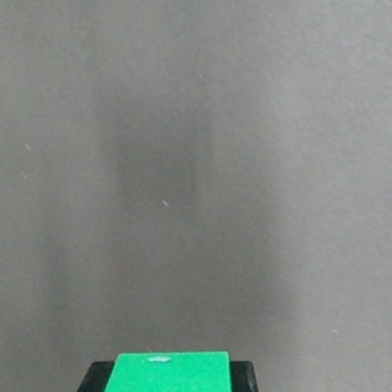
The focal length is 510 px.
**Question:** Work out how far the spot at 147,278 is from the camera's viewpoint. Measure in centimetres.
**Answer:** 23.8 centimetres

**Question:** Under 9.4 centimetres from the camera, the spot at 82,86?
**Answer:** no

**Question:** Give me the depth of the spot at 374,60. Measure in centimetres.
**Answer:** 20.9 centimetres

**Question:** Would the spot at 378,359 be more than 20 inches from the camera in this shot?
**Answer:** no

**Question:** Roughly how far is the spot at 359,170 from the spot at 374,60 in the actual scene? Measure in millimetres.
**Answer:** 45 millimetres

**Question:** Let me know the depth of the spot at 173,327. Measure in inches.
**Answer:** 9.4 inches

